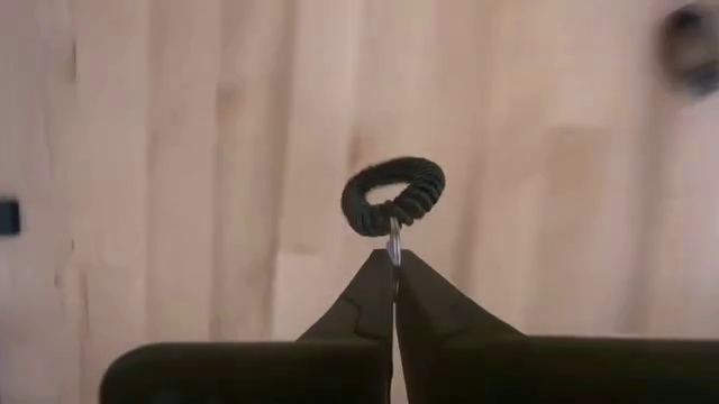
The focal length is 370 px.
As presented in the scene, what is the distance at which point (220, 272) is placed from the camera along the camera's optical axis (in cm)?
26.2

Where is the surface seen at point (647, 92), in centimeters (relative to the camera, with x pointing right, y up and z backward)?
(20.9, 8.0, -25.7)

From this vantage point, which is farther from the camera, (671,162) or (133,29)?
(671,162)

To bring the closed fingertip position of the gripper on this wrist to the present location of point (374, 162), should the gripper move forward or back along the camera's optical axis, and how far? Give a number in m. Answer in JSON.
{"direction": "forward", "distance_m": 0.147}

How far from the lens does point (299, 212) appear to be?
25.9 centimetres

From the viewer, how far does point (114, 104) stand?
247mm

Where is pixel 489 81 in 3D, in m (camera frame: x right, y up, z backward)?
(0.093, 0.086, -0.253)

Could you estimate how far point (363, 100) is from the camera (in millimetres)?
251

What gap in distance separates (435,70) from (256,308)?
212 mm

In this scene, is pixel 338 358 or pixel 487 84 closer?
pixel 338 358

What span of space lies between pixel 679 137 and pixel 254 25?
0.31m

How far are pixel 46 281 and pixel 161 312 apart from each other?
0.274 ft

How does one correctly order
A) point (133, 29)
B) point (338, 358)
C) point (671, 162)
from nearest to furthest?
point (338, 358)
point (133, 29)
point (671, 162)

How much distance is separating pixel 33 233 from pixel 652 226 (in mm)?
450

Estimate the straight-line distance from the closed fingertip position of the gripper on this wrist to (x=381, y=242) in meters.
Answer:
0.15

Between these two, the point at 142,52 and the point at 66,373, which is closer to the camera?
the point at 142,52

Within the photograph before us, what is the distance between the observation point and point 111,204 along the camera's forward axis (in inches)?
10.01

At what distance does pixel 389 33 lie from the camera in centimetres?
24.7

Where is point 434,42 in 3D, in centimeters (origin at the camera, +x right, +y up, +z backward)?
(5.4, 11.1, -24.8)

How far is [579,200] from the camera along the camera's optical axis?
0.27 m

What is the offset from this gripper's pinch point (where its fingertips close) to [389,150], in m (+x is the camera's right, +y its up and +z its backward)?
(0.013, 0.056, -0.146)

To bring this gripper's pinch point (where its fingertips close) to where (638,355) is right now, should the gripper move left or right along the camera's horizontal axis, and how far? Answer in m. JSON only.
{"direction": "right", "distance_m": 0.017}

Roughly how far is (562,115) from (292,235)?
0.21 meters

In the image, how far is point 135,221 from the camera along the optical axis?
0.840 feet

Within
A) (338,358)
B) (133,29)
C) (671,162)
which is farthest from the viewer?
(671,162)

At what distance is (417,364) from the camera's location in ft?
0.25

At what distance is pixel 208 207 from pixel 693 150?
1.162ft
